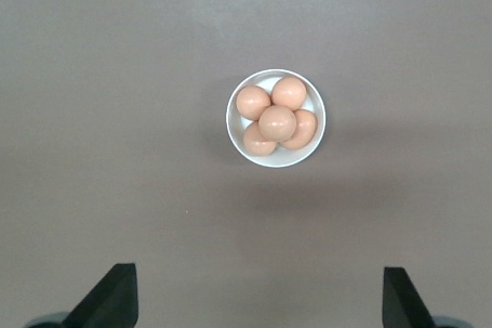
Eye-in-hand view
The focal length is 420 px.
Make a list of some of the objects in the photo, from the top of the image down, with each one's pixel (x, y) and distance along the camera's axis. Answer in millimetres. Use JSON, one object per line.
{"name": "brown egg", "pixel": [290, 92], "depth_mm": 494}
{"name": "brown egg", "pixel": [251, 101], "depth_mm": 490}
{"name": "brown egg", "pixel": [277, 122], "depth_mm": 482}
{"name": "white bowl", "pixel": [236, 125], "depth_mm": 520}
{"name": "brown egg", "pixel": [306, 129], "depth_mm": 511}
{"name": "brown egg", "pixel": [254, 143], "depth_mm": 504}

